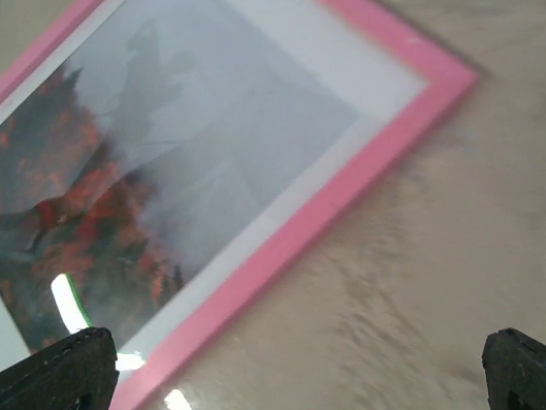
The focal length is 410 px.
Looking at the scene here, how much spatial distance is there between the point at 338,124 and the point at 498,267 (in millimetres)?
145

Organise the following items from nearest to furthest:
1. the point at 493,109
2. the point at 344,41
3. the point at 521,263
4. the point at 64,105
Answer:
the point at 521,263 → the point at 493,109 → the point at 344,41 → the point at 64,105

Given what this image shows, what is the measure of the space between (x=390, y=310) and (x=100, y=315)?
214 mm

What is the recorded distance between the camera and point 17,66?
0.416m

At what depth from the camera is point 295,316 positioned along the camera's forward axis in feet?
0.888

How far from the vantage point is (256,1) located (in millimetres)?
352

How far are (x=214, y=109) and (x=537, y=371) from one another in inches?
11.88

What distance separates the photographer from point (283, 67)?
324mm

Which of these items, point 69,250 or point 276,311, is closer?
point 276,311

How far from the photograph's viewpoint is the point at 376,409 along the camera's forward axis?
0.241 m

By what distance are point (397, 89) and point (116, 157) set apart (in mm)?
236

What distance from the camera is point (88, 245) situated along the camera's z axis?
33.1 cm

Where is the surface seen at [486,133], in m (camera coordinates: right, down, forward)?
(0.143, -0.048, 0.262)

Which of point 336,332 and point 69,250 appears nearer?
point 336,332

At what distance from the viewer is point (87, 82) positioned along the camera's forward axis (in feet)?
1.274

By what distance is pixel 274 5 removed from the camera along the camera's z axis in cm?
34.4

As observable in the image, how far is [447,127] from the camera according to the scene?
0.891ft

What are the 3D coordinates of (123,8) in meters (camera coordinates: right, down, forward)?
(-0.145, -0.190, 0.401)

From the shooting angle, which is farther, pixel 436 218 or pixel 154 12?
pixel 154 12

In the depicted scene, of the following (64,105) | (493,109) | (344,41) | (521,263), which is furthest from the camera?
(64,105)

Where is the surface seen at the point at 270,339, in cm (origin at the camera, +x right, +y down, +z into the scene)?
(-0.1, 9.1, 27.2)

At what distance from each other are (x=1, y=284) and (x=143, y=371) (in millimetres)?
157

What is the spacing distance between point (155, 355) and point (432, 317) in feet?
0.630
